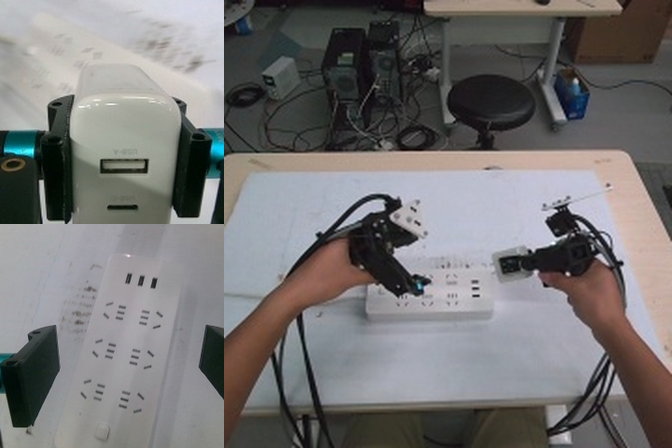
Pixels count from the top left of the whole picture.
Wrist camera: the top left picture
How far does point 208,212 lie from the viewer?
0.193 m

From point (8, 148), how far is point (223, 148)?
0.066 metres

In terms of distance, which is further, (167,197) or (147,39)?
(147,39)

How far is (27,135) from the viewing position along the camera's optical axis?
3.51 inches

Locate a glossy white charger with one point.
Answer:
(124,171)

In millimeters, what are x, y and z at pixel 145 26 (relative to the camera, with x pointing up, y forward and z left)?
(80, 271, -31)

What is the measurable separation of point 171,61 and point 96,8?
0.116m

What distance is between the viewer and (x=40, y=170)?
0.085 metres

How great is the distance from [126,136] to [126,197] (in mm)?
21

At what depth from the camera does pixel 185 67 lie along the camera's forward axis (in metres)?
0.238

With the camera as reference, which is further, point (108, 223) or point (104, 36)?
point (104, 36)

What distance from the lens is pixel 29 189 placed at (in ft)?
0.205

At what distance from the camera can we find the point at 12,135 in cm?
8.8

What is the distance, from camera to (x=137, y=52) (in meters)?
0.264

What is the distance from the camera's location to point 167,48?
252mm

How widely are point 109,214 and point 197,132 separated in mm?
38

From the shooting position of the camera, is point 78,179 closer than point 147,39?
Yes

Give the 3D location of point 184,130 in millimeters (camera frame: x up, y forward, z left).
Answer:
(-6, 89, -22)
